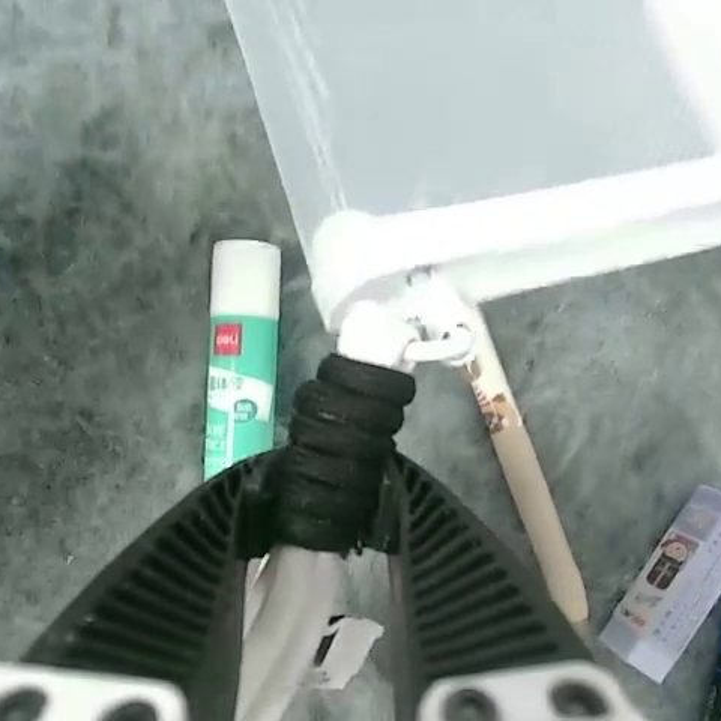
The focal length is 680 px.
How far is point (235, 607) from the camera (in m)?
0.096
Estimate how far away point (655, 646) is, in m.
0.219
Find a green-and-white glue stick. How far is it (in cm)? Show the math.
Pixel: (245, 266)
Edge pixels: (210, 358), (275, 361)
Span in pixels = sqrt((275 - 210)^2 + (361 - 358)^2) = 65 px
Physical span: about 1.9 cm
Depth = focal length * physical span / span in pixels = 680 * 1.9 / 65 = 19.9 cm
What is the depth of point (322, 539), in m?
0.115
